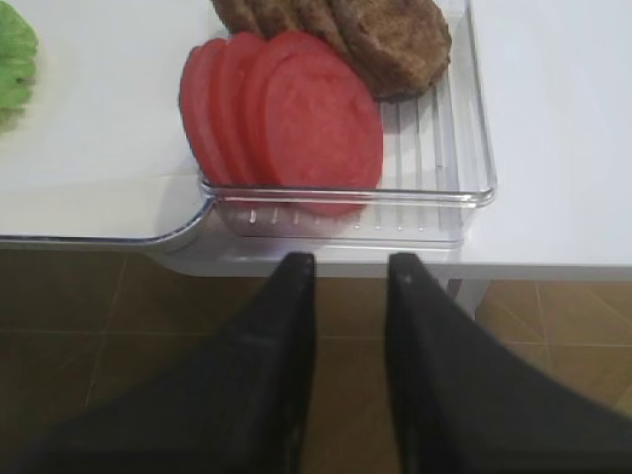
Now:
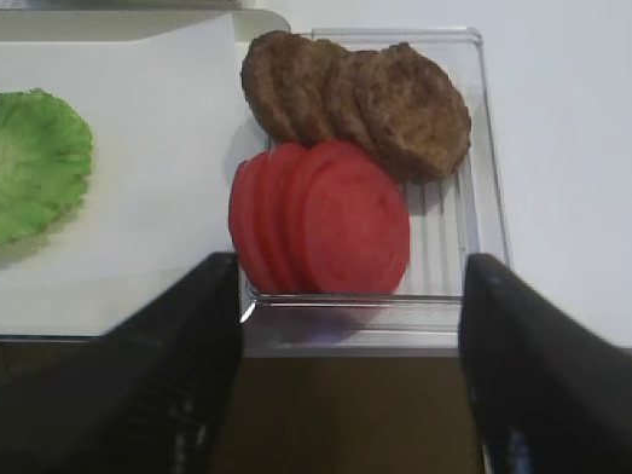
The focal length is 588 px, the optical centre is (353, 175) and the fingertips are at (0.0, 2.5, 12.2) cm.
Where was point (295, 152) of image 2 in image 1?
[257, 44]
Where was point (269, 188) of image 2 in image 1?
[225, 76]
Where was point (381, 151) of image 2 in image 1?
[353, 53]
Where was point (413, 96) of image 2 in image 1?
[390, 3]
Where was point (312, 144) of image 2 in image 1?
[276, 34]
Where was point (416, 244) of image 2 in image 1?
[390, 161]
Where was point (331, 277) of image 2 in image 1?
[295, 174]
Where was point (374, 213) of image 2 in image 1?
[344, 115]
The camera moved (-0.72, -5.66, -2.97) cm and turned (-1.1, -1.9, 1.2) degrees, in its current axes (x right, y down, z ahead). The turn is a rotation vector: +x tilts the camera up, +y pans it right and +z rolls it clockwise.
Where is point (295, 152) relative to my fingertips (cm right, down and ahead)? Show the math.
Match in image 1: (257, 44)
Lens distortion: small
Without the rotation = (257, 44) rotated by (1.1, 1.9, -1.2) degrees = (274, 35)
Shift in y = 35 - 152 = -117 px
Pixels from centre = 35 - 175 = -140 px
Depth = (focal length · move down - pixels from centre · move ahead) / shift = (588 · (-5.66) - (-140) · (-2.97)) / (-117) = (-3328.08 - 415.8) / (-117) = -3743.88 / (-117) = 32.0 cm
Right of the camera = (x - centre x) · depth / focal length = (295 - 353) · 32.0 / 588 = -3.2 cm
Down from the camera = (y - centre y) · depth / focal length = (152 - 175) · 32.0 / 588 = -1.3 cm
From the fingertips = (right, down, depth) - fingertips = (-3.2, -1.3, 32.0) - (0.0, 2.5, 12.2) = (-3.2, -3.8, 19.8) cm
Is that point where the fingertips would close? no
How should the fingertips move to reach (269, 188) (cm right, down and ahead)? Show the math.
Match in image 1: (225, 76)
Lens distortion: small
Without the rotation = (225, 76) rotated by (1.1, 1.9, -1.2) degrees = (243, 68)
Shift in y = 68 - 188 = -120 px
Pixels from centre = 68 - 175 = -107 px
Depth = (focal length · move down - pixels from centre · move ahead) / shift = (588 · (-5.66) - (-107) · (-2.97)) / (-120) = (-3328.08 - 317.79) / (-120) = -3645.87 / (-120) = 30.4 cm
Right of the camera = (x - centre x) · depth / focal length = (269 - 353) · 30.4 / 588 = -4.3 cm
Down from the camera = (y - centre y) · depth / focal length = (188 - 175) · 30.4 / 588 = 0.7 cm
From the fingertips = (right, down, depth) - fingertips = (-4.3, 0.7, 30.4) - (0.0, 2.5, 12.2) = (-4.3, -1.8, 18.2) cm
Is that point where the fingertips would close? no
